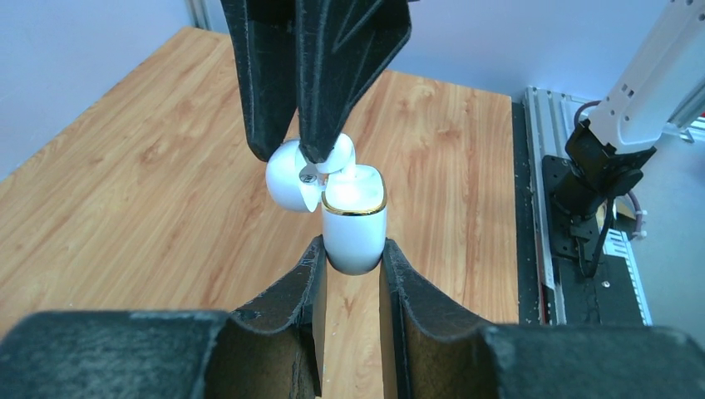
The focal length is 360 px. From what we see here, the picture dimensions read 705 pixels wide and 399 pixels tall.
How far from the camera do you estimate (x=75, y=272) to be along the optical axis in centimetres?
41.7

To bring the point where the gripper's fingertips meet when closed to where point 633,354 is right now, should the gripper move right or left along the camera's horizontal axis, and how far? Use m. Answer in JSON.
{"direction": "right", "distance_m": 0.026}

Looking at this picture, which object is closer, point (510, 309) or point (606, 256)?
point (510, 309)

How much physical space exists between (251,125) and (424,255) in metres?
0.383

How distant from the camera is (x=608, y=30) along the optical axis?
0.636 metres

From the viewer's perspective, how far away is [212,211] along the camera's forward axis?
488 mm

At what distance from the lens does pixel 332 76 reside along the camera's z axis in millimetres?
119

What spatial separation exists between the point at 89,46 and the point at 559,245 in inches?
30.41

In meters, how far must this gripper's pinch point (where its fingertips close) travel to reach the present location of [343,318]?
0.290

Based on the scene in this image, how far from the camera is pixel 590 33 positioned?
64.5 centimetres

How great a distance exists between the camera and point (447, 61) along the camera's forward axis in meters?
0.742

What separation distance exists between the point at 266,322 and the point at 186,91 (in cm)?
67.6

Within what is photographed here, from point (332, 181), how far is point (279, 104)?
43 millimetres

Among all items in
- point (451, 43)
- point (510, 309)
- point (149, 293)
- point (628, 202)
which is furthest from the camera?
point (451, 43)

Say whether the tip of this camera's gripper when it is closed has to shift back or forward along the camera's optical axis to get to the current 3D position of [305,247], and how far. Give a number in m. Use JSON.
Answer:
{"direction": "forward", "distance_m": 0.317}

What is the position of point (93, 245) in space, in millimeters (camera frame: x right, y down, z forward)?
(-328, 53, 440)

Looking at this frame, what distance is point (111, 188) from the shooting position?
49.5 centimetres

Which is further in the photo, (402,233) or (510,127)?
(510,127)

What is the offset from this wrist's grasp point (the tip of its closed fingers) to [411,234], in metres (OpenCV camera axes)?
(0.073, 0.026, 0.345)

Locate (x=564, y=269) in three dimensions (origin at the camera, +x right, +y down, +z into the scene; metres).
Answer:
(0.278, 0.090, 0.481)

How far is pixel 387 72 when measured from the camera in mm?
730

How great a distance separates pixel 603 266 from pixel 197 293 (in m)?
0.526

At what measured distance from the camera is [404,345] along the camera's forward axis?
74 millimetres

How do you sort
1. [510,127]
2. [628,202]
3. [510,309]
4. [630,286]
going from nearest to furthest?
[510,309] < [630,286] < [628,202] < [510,127]

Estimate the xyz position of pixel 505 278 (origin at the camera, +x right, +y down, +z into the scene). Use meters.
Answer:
(0.191, 0.098, 0.466)

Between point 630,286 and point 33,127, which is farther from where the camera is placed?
point 33,127

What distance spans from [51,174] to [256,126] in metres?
0.543
